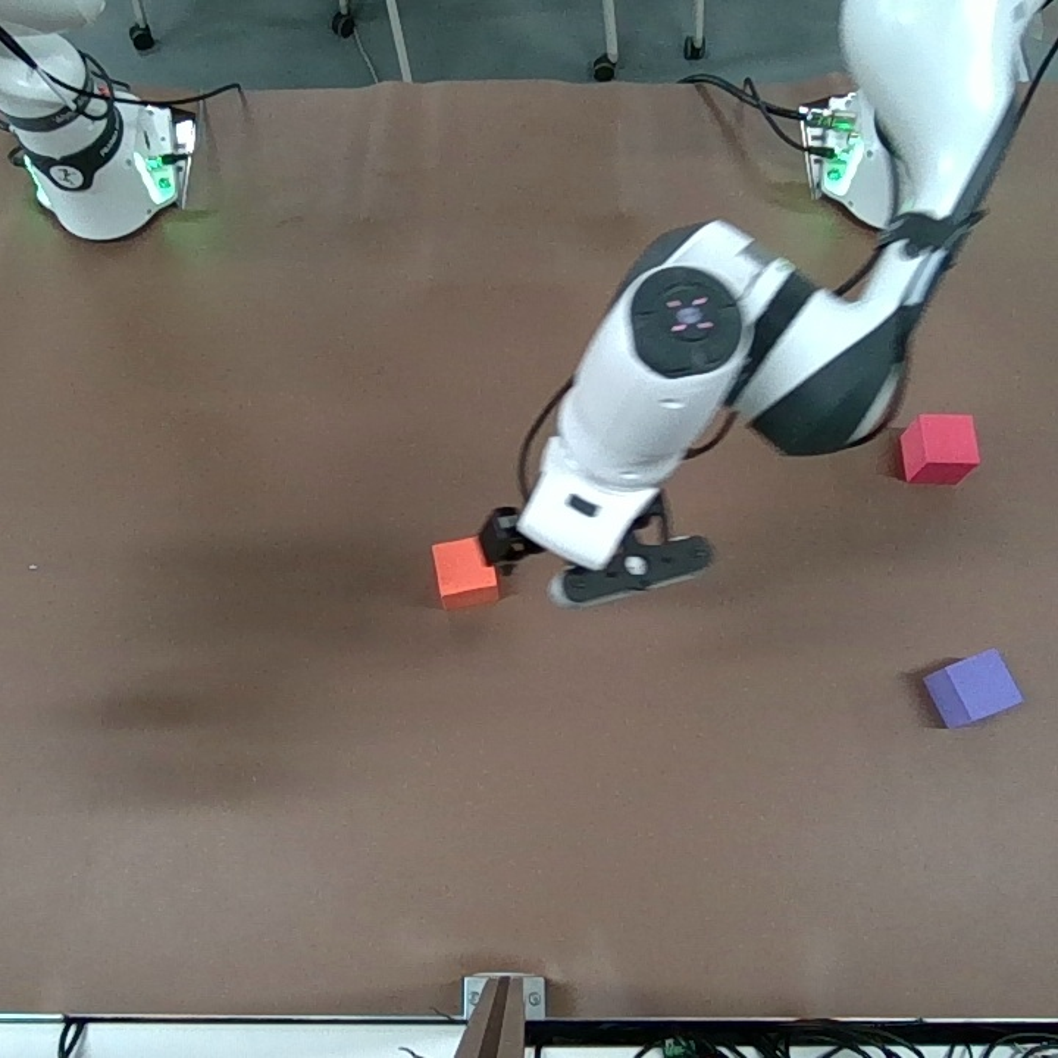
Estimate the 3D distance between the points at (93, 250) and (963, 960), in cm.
132.5
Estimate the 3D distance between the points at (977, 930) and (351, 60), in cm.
230.9
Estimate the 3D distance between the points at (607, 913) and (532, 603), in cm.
33.7
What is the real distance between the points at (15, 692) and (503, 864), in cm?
57.4
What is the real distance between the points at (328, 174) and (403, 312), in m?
0.253
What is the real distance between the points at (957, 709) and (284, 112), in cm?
116.2
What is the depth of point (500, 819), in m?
1.024
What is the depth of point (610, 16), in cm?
237.2
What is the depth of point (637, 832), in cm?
101.6
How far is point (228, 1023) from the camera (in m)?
0.966
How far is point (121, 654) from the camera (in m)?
1.095
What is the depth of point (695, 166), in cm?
132.7
